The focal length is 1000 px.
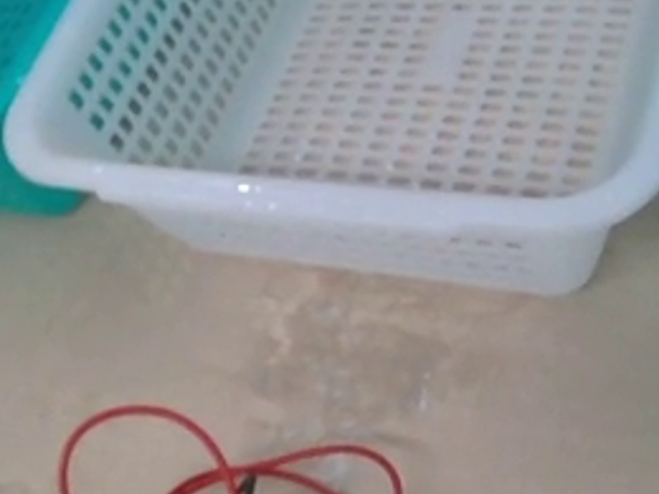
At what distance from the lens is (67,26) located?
43.9 centimetres

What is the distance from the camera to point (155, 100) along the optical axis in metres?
0.474

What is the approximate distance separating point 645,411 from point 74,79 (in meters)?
0.271

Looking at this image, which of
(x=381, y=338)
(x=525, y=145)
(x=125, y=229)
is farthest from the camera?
(x=125, y=229)

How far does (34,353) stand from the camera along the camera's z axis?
1.567 ft

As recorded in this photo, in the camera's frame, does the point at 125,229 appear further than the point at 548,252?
Yes

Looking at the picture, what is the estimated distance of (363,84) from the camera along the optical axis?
0.511 m

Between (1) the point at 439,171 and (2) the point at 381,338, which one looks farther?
(1) the point at 439,171

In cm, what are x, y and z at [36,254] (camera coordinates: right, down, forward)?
(-15.1, 0.4, 51.7)

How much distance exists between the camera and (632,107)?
0.450 metres

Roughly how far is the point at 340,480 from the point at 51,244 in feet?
0.704

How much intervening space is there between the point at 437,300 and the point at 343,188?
0.351 feet

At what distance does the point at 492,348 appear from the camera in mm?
409

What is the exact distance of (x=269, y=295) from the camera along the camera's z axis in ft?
1.504

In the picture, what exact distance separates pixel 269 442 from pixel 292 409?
0.056 feet

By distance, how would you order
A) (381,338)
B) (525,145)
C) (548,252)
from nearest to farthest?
(548,252) < (381,338) < (525,145)

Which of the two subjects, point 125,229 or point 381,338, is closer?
point 381,338

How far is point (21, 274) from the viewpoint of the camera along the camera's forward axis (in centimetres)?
51.2

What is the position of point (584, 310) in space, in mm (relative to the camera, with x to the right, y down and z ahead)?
(104, 26, 407)

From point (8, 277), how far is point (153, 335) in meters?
0.099

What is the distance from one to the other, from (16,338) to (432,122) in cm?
22.8

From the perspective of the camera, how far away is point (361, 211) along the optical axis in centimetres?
33.5

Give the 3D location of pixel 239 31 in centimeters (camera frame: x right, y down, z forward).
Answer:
(-4.6, -11.0, 52.5)
